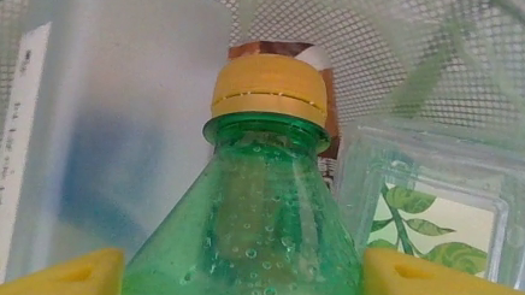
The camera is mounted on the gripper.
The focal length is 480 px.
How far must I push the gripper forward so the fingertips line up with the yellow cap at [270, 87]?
around 26 mm
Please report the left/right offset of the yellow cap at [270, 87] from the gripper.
6 mm to the right
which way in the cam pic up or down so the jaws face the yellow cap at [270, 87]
up
